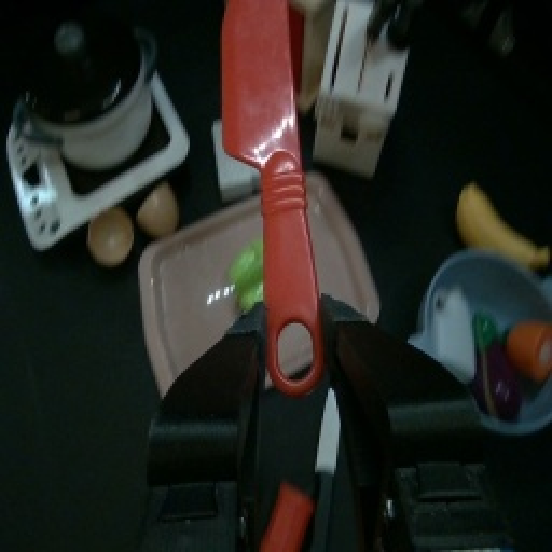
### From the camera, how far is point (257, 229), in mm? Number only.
397

